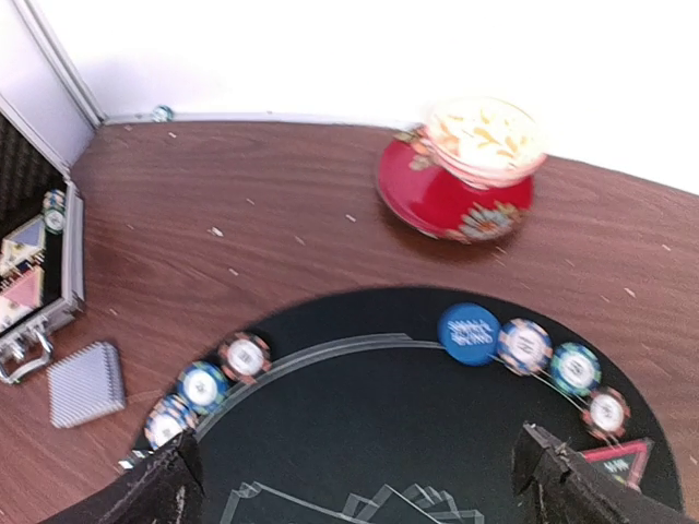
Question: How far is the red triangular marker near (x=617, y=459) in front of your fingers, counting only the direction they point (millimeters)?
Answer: 66 mm.

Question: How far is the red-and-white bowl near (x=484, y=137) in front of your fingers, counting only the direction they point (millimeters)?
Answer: 307 mm.

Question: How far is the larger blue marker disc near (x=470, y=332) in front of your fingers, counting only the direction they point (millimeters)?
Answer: 170 mm.

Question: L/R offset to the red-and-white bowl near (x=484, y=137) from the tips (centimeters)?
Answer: Right by 12.9 cm.

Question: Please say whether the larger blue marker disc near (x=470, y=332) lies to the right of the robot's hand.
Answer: Yes.

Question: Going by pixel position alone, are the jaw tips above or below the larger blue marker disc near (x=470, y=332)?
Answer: Below.

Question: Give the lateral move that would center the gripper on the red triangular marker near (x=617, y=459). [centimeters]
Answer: Right by 20.1 cm.

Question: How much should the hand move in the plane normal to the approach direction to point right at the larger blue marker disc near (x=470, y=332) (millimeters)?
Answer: Right by 88 mm, then down by 77 mm.

